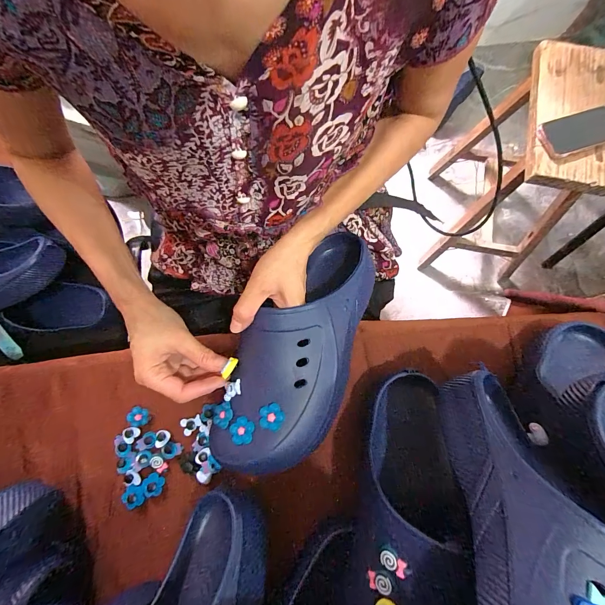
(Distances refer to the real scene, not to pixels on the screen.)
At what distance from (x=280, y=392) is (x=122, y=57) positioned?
0.921 ft

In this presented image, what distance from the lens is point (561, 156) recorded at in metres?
0.64

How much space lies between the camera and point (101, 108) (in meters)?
0.22

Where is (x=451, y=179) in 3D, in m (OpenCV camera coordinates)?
(0.594, -0.488, 1.243)

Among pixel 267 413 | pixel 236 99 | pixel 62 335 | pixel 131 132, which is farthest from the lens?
pixel 62 335

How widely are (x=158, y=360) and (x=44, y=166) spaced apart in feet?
0.79

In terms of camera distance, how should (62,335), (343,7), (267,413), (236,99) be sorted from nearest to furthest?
1. (343,7)
2. (236,99)
3. (267,413)
4. (62,335)

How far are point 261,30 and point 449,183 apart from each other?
126.7cm

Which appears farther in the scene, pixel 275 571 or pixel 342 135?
pixel 275 571

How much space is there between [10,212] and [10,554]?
0.57 metres

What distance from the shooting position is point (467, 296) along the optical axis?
1104mm

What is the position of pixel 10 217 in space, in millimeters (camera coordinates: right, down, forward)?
(-551, -160, 588)

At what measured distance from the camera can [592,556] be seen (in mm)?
186

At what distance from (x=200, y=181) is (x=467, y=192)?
47.53 inches

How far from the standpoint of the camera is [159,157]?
0.841 ft

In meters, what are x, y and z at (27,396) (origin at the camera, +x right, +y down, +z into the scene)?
(-0.355, 0.122, 0.404)

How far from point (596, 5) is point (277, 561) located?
2.17 meters

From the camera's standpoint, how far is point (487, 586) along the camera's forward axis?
20.1cm

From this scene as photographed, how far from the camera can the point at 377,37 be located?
0.621 feet

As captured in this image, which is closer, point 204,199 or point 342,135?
point 342,135

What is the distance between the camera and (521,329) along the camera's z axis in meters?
0.41

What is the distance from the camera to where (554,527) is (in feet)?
0.65

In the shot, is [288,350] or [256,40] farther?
[288,350]
